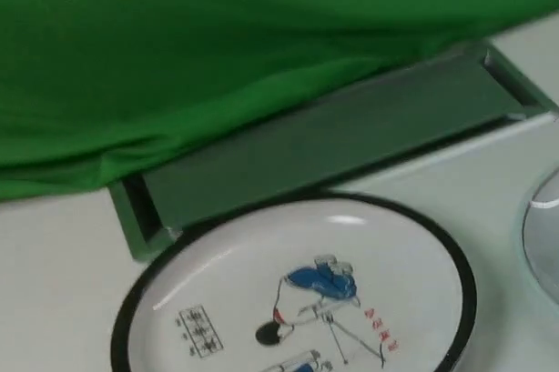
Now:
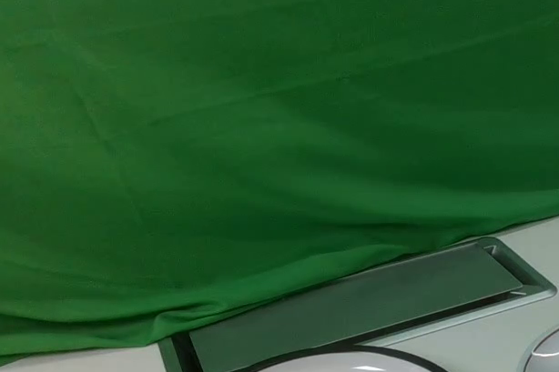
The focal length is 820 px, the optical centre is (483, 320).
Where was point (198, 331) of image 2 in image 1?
[153, 172]
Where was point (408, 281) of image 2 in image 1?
[389, 103]
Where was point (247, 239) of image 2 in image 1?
[196, 58]
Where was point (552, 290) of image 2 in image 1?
[554, 112]
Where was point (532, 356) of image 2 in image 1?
[531, 206]
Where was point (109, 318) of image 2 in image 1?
[48, 159]
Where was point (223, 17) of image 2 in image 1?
out of view
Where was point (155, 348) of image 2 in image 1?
[105, 193]
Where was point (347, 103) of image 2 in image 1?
out of view
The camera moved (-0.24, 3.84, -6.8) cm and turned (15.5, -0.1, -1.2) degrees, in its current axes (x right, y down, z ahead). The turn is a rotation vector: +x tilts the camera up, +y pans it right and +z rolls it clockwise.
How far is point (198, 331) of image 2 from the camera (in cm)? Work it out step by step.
Same point in image 1: (153, 172)
Lens distortion: small
Without the rotation = (153, 172) rotated by (-15.5, 0.1, 1.2) degrees = (160, 389)
Shift in y = 389 - 331 = 58 px
Pixels from centre = 389 - 320 = 69 px
Depth = (focal length × move down - pixels from centre × move ahead) / shift = (820 × 3.84 - 69 × (-6.8)) / 58 = (3148.8 - (-469.2)) / 58 = 3618 / 58 = 62.4 cm
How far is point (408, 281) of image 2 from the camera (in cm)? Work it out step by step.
Same point in image 1: (389, 103)
Lens distortion: small
Without the rotation = (389, 103) rotated by (-15.5, 0.1, 1.2) degrees = (396, 328)
Shift in y = 328 - 281 = 47 px
Pixels from centre = 328 - 320 = 8 px
Depth = (focal length × move down - pixels from centre × move ahead) / shift = (820 × 3.84 - 8 × (-6.8)) / 47 = (3148.8 - (-54.4)) / 47 = 3203.2 / 47 = 68.2 cm
